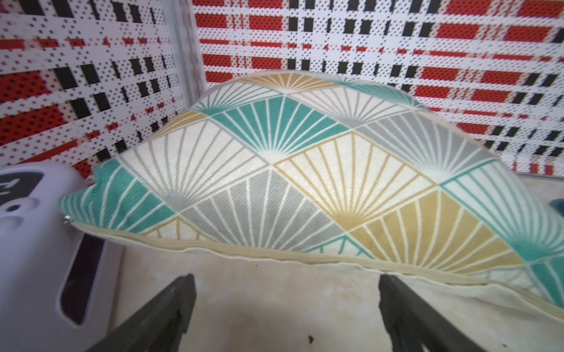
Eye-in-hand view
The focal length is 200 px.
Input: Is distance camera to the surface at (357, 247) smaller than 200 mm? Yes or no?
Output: Yes.
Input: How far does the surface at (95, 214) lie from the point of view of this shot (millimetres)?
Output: 142 mm.
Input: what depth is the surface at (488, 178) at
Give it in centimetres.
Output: 15 cm.
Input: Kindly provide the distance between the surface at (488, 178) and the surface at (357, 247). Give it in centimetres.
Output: 11 cm.
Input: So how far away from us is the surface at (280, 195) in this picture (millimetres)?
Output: 145 mm.
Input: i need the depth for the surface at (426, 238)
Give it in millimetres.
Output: 140 mm.
